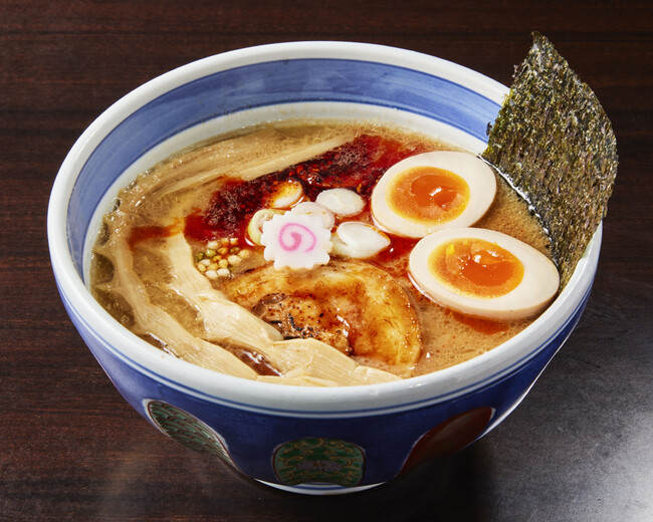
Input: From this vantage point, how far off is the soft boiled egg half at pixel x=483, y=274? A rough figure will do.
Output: 0.49 metres.
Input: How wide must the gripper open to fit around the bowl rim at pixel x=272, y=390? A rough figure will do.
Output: 0.17 metres.
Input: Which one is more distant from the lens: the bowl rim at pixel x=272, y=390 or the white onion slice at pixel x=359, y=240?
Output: The white onion slice.
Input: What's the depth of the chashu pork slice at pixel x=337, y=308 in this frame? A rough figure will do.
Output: 0.48 metres.
